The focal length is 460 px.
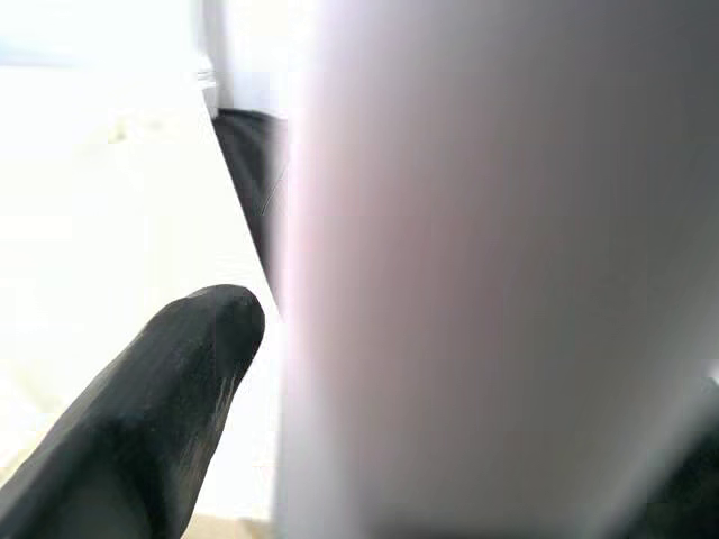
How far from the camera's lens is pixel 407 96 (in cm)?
6.5

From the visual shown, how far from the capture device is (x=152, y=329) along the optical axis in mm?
69

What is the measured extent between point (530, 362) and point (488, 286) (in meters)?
0.012

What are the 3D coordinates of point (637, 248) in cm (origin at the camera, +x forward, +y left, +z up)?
(5.5, -3.4, 0.1)

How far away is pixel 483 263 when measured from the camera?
61mm

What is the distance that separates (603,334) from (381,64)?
0.218ft

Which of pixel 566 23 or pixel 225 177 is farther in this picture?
pixel 225 177

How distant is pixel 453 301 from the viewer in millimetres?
65

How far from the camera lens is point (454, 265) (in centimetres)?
6.3

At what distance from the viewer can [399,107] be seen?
67 mm

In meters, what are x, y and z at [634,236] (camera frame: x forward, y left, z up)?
(0.054, -0.034, 0.003)

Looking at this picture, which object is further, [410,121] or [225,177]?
[225,177]

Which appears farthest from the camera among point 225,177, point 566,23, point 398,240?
point 225,177

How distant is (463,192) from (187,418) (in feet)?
0.159

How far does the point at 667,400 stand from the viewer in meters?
0.062

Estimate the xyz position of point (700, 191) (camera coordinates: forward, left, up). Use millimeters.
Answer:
(52, -40, 8)

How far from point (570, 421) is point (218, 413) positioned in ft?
0.172

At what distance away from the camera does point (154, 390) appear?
5.8 centimetres

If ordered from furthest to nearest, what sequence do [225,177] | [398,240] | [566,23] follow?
[225,177] → [398,240] → [566,23]

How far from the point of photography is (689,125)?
0.049m

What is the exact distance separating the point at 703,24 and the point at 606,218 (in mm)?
21

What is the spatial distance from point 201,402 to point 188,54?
0.520 m
